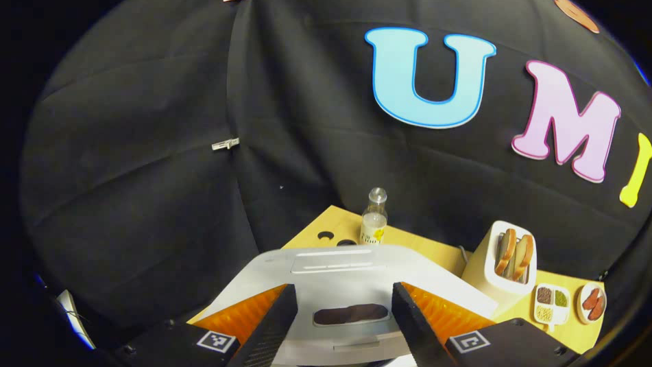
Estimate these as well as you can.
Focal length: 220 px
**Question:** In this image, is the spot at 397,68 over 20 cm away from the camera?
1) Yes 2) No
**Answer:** 1

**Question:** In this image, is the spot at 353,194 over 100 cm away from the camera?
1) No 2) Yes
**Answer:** 1

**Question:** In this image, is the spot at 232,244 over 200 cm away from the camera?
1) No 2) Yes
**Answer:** 1

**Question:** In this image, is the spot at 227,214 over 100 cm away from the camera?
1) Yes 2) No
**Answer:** 2

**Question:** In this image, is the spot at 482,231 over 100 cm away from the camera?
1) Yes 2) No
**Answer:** 2

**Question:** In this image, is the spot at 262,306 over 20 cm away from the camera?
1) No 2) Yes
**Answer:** 1

